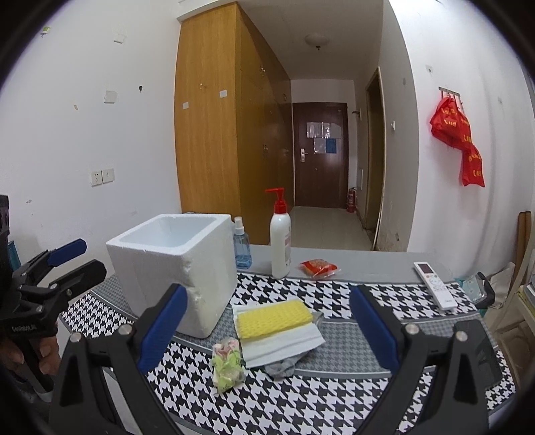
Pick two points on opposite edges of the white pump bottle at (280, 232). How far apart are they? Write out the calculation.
Real size: about 4.8 cm
Opposite edges: (269, 233), (291, 232)
Size in the image = sqrt((291 - 269)^2 + (233 - 232)^2) = 22 px
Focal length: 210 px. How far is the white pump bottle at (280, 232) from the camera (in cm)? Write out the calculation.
Distance = focal length * real size / size in the image = 210 * 4.8 / 22 = 45.8 cm
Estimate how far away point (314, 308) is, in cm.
36.1
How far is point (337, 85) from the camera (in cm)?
302.9
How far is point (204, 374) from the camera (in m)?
0.227
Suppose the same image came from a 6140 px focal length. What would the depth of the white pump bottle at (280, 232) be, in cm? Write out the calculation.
Distance = focal length * real size / size in the image = 6140 * 4.8 / 22 = 1339.6 cm
